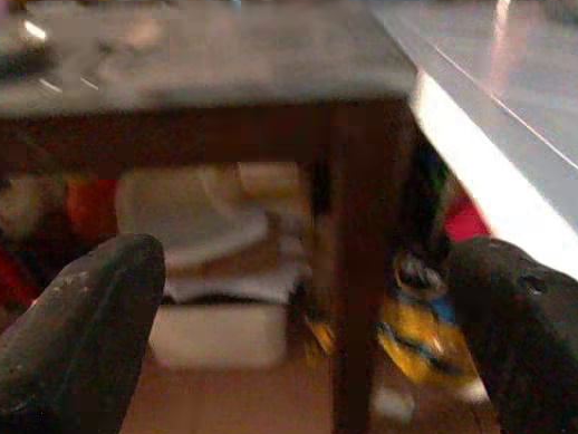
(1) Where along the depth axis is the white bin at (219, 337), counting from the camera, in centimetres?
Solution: 95.5 cm
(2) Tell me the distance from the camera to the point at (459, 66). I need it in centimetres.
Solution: 38.5 cm
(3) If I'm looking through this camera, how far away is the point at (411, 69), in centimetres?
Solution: 39.1 cm
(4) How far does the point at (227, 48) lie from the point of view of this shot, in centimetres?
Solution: 49.0 cm
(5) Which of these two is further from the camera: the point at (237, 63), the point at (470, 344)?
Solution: The point at (237, 63)
